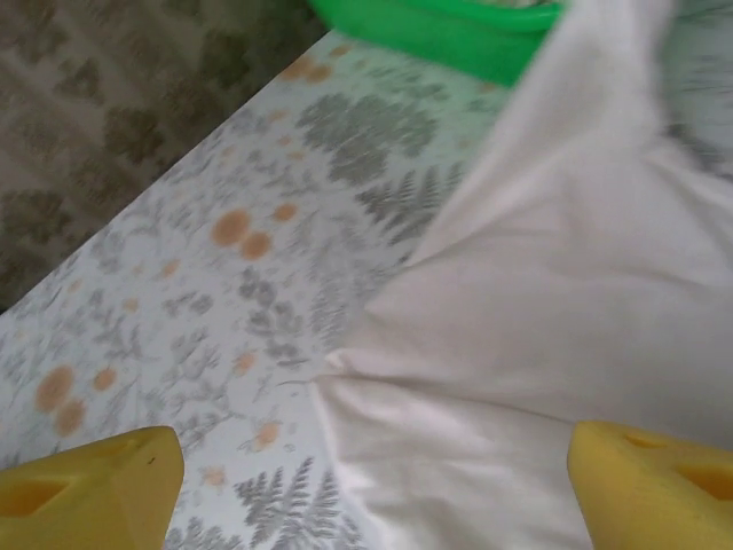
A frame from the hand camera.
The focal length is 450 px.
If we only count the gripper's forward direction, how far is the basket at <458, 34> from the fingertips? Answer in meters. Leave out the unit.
0.322
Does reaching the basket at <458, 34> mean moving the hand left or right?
right
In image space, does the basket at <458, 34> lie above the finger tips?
yes
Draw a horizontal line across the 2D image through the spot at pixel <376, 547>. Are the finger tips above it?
yes
